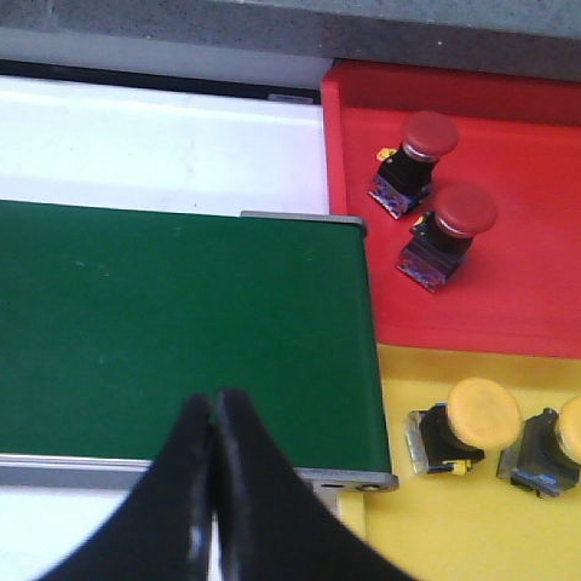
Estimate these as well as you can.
Would the yellow button at <483, 412> have to move rightward in the picture to reach its centre?
Answer: no
Imagine wiping the image blank with a sideways stroke beginning at the left border. Does the yellow button at <483, 412> vanish ahead of the centre point?
Answer: no
If a curtain were drawn across the photo starting from the left edge, would the red tray at <525, 293> be hidden before the centre is?
Answer: no
